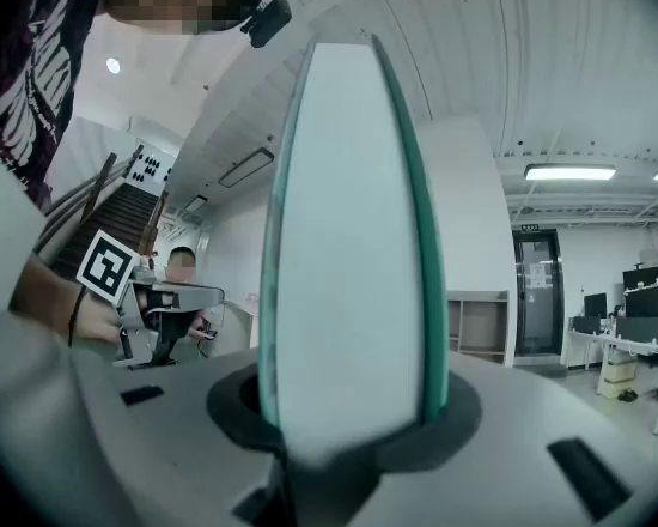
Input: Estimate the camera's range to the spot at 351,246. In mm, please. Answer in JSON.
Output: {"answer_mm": 65}
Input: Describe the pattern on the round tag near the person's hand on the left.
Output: The tag is square, not round.
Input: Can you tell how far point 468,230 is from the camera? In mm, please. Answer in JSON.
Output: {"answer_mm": 969}
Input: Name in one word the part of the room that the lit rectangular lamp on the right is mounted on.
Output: Ceiling
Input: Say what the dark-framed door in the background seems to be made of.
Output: It seems to be made of glass set in a dark frame.
